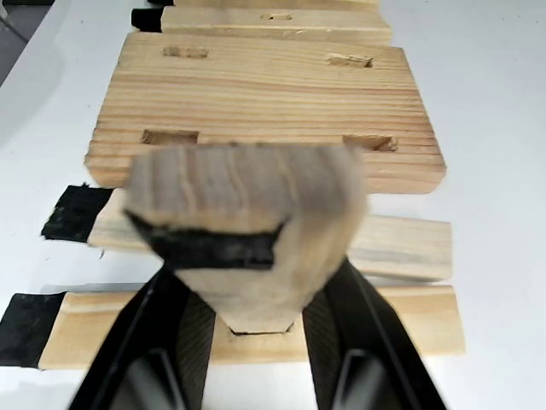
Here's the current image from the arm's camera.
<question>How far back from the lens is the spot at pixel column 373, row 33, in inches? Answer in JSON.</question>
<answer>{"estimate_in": 8.2}</answer>
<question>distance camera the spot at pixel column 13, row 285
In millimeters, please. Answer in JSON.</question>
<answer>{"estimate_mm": 138}</answer>
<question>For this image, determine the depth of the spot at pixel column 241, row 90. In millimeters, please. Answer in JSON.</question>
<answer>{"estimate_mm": 174}</answer>
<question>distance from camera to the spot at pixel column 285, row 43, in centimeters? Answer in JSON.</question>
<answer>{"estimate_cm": 19.8}</answer>
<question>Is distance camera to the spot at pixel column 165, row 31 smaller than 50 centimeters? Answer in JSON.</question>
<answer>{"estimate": true}</answer>
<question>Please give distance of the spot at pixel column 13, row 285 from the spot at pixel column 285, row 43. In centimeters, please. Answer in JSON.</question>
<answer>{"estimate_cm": 23.5}</answer>
